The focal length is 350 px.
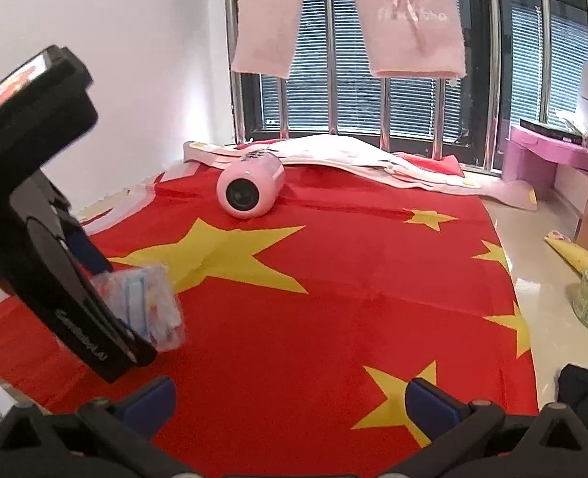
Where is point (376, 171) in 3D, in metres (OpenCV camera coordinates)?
(0.156, -0.132, 0.660)

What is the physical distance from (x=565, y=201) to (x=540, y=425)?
2.166 feet

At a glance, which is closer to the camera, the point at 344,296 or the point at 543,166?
the point at 344,296

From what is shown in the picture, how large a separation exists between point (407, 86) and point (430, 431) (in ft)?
2.94

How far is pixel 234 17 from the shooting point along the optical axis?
83.6 cm

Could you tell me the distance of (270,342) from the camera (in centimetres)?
25.4

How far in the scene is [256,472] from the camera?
156mm

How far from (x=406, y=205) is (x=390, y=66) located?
360 mm

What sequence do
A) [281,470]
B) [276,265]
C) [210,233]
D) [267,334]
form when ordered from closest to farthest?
[281,470], [267,334], [276,265], [210,233]

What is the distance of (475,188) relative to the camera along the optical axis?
2.063ft

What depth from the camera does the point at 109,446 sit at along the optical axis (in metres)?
0.06

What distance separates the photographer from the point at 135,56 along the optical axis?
2.332 ft

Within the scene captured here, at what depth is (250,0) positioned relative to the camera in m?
0.71

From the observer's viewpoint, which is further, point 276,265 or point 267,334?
point 276,265

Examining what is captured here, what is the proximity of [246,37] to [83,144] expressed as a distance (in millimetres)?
447

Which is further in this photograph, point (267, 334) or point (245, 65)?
point (245, 65)

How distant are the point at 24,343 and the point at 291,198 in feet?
1.38

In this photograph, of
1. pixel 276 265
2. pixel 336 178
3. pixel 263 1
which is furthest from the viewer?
pixel 263 1

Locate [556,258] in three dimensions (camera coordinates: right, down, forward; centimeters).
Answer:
(35.2, 1.0, 37.7)

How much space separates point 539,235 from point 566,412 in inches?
19.14

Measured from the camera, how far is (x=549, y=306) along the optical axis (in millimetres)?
281

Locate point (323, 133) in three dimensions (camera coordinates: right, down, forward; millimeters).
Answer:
(78, -289, 927)

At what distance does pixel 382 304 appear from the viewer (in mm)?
293
